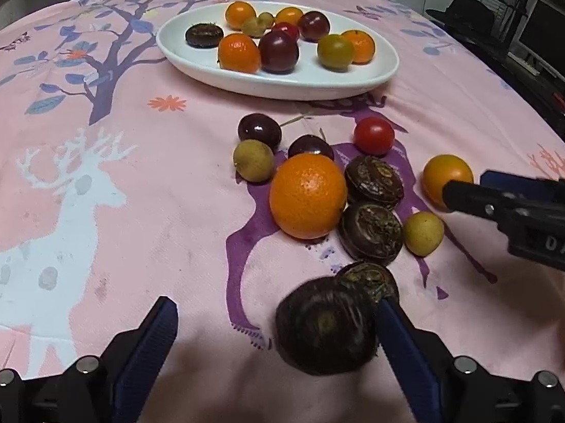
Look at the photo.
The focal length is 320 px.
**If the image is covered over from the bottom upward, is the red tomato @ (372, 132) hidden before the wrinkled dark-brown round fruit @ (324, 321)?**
No

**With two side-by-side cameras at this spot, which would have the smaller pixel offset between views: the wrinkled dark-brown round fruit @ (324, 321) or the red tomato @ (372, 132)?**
The red tomato

